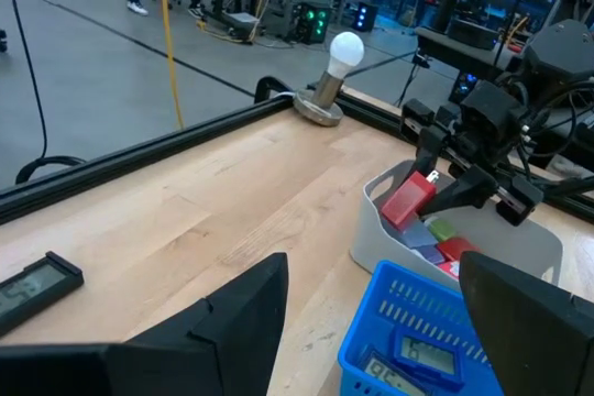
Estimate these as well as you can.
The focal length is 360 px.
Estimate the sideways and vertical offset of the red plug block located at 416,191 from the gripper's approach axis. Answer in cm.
right: 6.8, then down: 6.0
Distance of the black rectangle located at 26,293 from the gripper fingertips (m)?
0.274
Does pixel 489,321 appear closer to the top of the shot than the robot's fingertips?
no
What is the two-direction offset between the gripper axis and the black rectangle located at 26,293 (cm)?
left: 23.1, then down: 9.0
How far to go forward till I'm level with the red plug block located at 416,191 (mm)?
251
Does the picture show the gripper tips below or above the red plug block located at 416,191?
below
